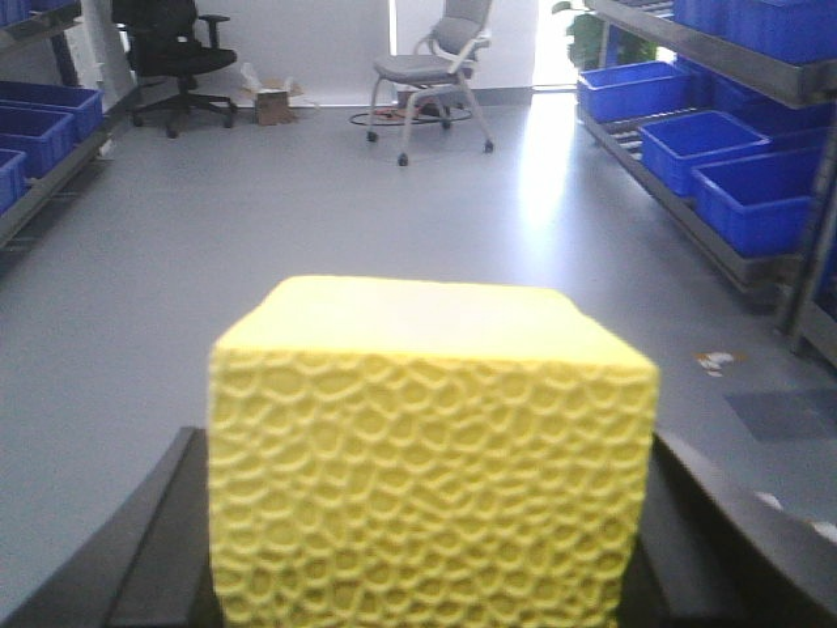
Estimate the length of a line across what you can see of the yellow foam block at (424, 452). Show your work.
Physical span: about 5.3 cm
Opposite edges: (208, 452), (650, 452)
Span in the image = 650 - 208 = 442 px
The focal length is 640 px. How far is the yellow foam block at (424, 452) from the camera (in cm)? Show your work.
Distance from the camera = focal length * physical span / span in the image = 640 * 5.3 / 442 = 7.7 cm
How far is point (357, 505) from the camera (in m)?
0.077
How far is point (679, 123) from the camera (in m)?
2.598
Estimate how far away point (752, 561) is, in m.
0.072
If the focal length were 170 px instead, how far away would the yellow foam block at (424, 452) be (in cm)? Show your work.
Distance from the camera = focal length * physical span / span in the image = 170 * 5.3 / 442 = 2.0 cm
